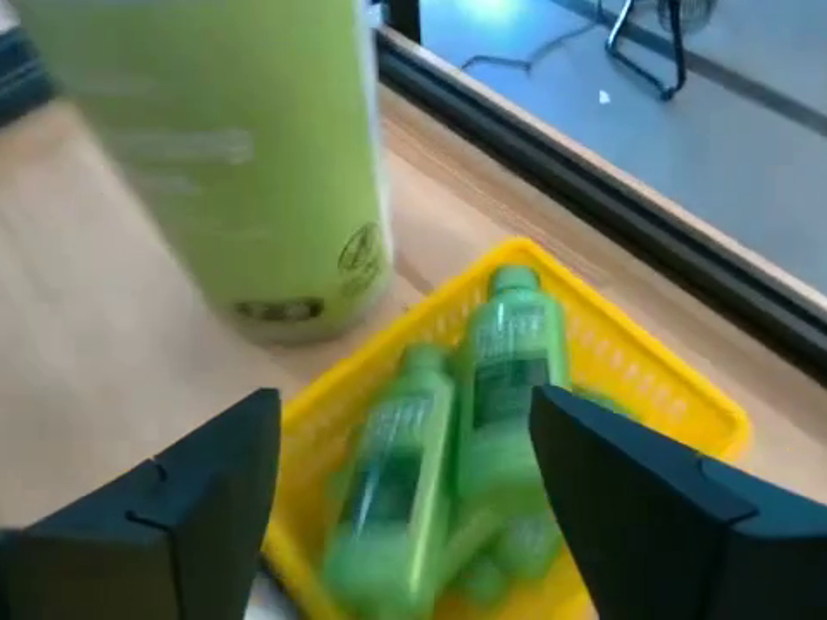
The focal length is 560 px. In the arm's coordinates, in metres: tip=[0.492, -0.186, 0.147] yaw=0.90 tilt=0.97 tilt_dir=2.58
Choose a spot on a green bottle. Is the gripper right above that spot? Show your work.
Green bottle: pixel (383, 553)
Spot straight below the gripper: (434, 513)
Error right in the picture ≈ -0.016 m
Error up in the picture ≈ -0.012 m
Picture right, in the arm's axes = (cos(yaw), sin(yaw)) = (cos(0.90), sin(0.90)) = (0.622, 0.783)
Picture up, in the arm's axes = (-sin(yaw), cos(yaw)) = (-0.783, 0.622)
Move = error right * picture right + error up * picture up = -0.016 * (0.622, 0.783) + (-0.012) * (-0.783, 0.622) = (-0.001, -0.020) m
Goal = tip + move = (0.492, -0.186) + (-0.001, -0.020) = (0.491, -0.206) m
Length of the move = sqrt((-0.001)^2 + (-0.020)^2) = 0.02002 m
Lined up (within 0.02 m)? 0.02002 >= 0.02, so no
